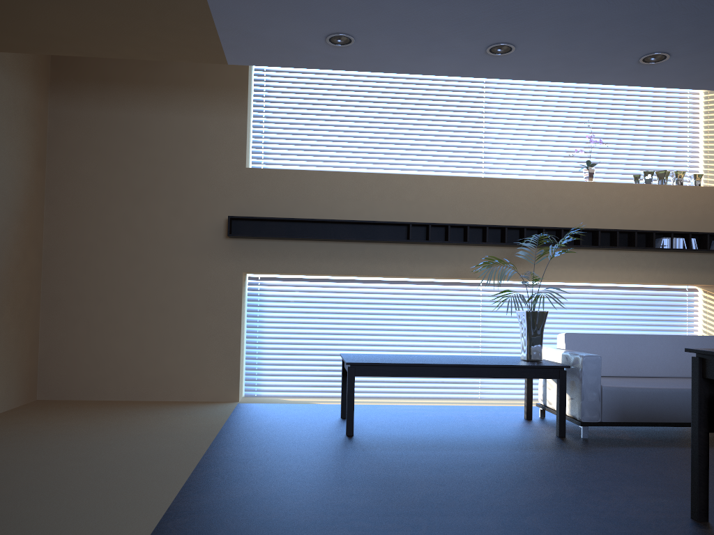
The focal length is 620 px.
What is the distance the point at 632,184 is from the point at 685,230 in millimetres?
823

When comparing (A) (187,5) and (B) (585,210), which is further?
(B) (585,210)

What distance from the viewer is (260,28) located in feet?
14.4

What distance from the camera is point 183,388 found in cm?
660

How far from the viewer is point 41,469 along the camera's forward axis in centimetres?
389

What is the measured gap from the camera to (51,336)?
21.3 ft

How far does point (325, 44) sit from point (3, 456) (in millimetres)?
3691

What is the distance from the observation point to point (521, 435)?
207 inches

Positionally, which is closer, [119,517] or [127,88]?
[119,517]

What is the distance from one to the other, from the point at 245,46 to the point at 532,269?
13.0 ft

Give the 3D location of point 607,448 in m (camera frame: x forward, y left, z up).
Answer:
(4.84, -1.96, -1.29)

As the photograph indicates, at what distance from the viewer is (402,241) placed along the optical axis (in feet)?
21.8

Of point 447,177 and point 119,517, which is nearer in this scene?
point 119,517

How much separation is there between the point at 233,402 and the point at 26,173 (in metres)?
3.09

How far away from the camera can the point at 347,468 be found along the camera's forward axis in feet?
13.4

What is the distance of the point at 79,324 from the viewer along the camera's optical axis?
653 cm

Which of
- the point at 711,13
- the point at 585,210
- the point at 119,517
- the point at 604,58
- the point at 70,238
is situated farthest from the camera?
the point at 585,210

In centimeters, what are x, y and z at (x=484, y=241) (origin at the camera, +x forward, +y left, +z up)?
(680, -140, 47)

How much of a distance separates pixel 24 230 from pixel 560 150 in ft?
19.5

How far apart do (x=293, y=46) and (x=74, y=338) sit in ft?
12.8

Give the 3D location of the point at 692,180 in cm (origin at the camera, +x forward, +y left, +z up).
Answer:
(722, -392, 121)

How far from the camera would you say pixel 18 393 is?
6.05 m

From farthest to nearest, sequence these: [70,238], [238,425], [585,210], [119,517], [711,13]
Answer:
[585,210] > [70,238] > [238,425] > [711,13] > [119,517]
